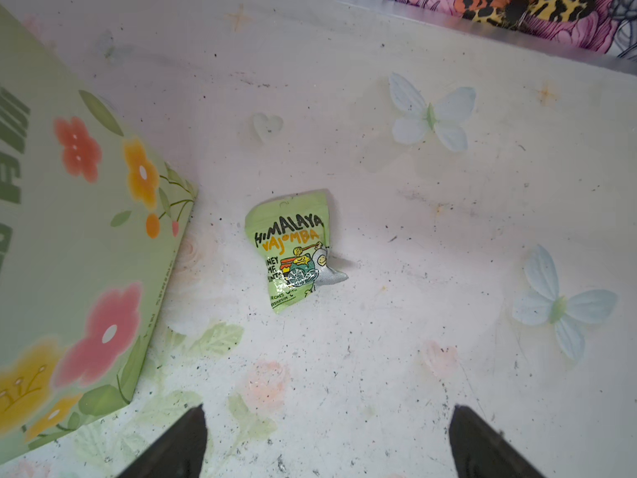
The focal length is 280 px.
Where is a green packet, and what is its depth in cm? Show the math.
Position in the image: (288, 230)
Edges: (280, 199), (312, 291)
Size in the image = sqrt((312 - 280)^2 + (291 - 199)^2) = 97 px
True size: about 9.5 cm
Depth = focal length * true size / size in the image = 280 * 9.5 / 97 = 27.4 cm
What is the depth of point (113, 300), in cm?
17.5
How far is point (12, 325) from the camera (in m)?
0.116
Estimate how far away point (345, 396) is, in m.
0.273
